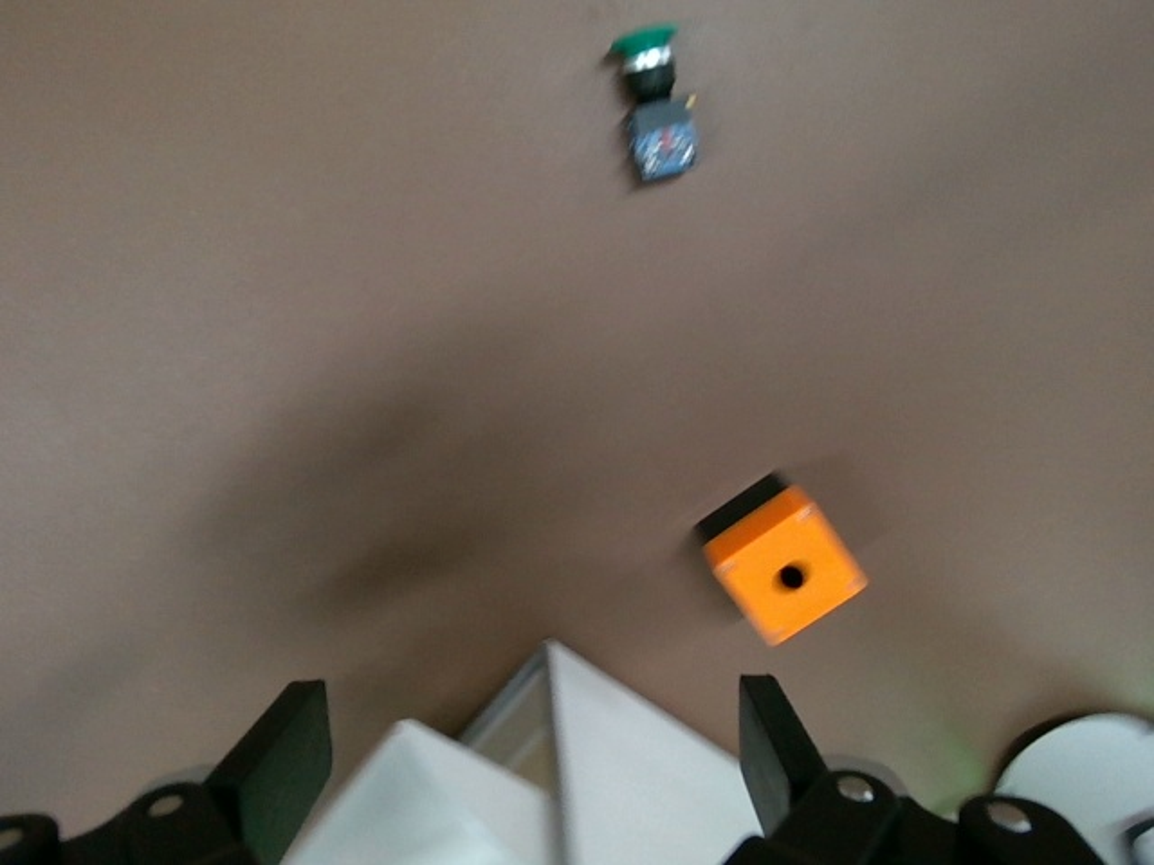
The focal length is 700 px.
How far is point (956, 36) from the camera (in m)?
0.419
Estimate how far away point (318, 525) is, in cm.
49.2
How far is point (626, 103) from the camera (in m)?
0.418
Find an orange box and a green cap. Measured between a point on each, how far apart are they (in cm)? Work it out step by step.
Orange box: pixel (776, 554), depth ≈ 45.3 cm
Green cap: pixel (635, 44), depth ≈ 38.6 cm
Offset in the image plane ≈ 31.1 cm
Depth offset = 45.3 - 38.6 = 6.7 cm
Total distance = √(offset in the image plane² + depth offset²) = √(31.1² + 6.7²) = 31.8 cm
